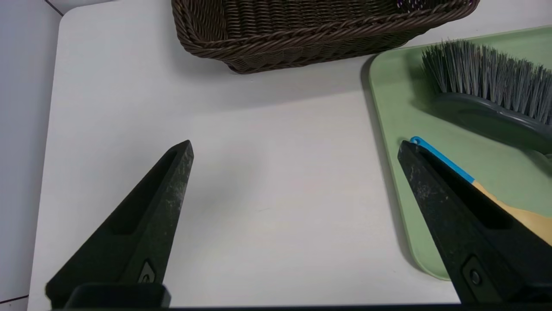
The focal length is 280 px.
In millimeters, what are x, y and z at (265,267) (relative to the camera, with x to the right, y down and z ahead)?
(-11, 119, 301)

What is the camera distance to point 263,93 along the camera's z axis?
0.360 m

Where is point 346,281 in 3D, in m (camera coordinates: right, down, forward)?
(0.075, 0.130, 0.290)

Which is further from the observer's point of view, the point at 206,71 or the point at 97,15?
the point at 97,15

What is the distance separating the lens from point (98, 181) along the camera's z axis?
346 millimetres

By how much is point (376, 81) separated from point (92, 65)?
15.62 inches

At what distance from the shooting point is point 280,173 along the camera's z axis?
329 millimetres

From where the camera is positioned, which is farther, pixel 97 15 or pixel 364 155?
pixel 97 15

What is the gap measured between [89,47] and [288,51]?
1.018ft

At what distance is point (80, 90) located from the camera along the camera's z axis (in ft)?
1.268

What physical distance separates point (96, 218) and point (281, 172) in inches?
9.03

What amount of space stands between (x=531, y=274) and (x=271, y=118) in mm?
303

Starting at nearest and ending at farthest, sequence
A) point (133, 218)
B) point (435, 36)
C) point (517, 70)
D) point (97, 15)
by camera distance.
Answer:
point (133, 218) → point (517, 70) → point (435, 36) → point (97, 15)

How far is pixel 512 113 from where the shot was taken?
0.278m

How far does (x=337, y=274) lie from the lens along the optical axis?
293 mm

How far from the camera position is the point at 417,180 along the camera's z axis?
109 millimetres

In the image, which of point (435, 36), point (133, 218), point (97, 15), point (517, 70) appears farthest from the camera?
point (97, 15)

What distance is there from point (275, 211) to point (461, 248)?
243 mm

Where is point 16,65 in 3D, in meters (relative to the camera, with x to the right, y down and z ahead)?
(-0.322, -0.114, 0.342)

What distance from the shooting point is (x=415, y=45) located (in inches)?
14.17

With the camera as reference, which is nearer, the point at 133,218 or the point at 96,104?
the point at 133,218

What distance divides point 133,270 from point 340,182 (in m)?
0.274

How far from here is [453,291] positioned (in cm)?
27.9
